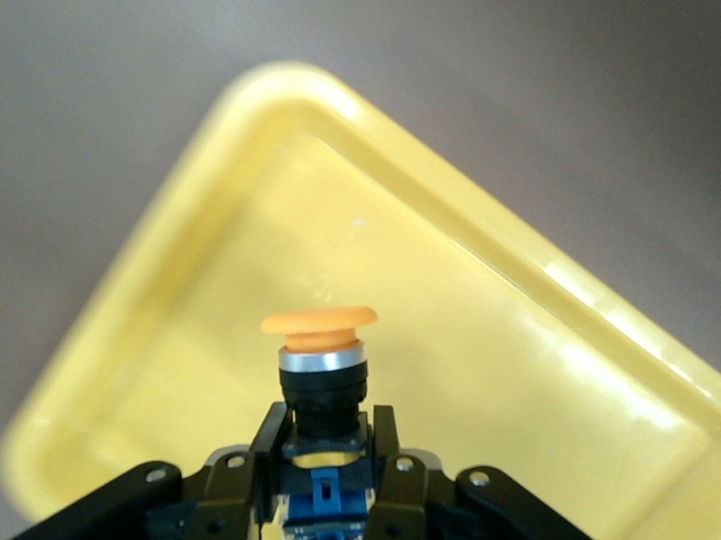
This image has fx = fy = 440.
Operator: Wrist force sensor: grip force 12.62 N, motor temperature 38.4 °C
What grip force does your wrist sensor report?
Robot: 12.62 N
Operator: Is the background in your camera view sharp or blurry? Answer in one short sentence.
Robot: The background is blurry.
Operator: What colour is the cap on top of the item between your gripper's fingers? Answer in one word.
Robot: Orange
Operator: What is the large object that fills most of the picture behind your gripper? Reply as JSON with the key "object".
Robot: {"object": "yellow tray"}
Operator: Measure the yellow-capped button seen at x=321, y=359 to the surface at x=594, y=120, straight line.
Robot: about 17.8 centimetres
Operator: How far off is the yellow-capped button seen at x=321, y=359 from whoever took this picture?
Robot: about 13.5 centimetres
